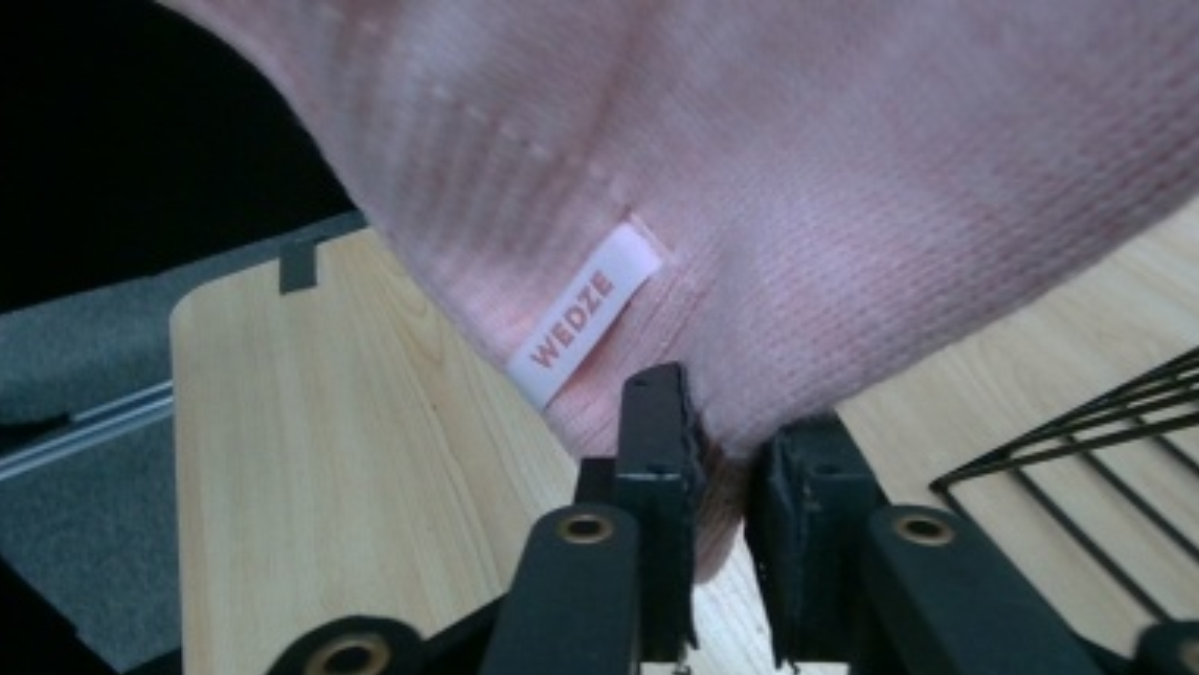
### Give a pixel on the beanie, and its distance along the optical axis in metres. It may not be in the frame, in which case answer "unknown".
871,189, 0.091 metres

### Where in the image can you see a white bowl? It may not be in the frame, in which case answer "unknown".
unknown

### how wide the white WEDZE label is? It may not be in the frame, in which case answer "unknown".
0.012 metres

